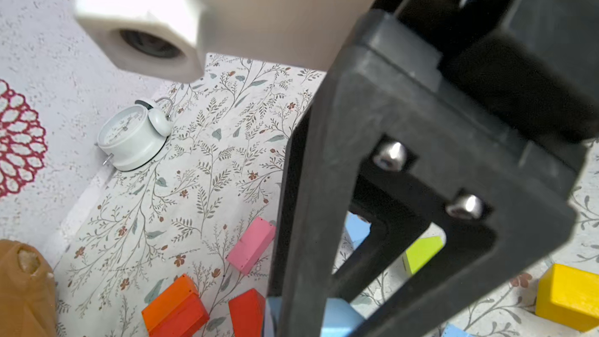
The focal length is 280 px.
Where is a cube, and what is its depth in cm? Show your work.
Pixel: (573, 292)
Opposite edges: (566, 325), (582, 270)
Apparent span = sqrt((582 - 566)**2 + (325 - 270)**2) = 57 px
Physical span ~ 3.9 cm
Depth = focal length * physical span / apparent span = 280 * 3.9 / 57 = 19.2 cm
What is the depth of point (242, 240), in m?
0.329
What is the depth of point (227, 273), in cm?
31.8
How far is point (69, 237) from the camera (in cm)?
44.5
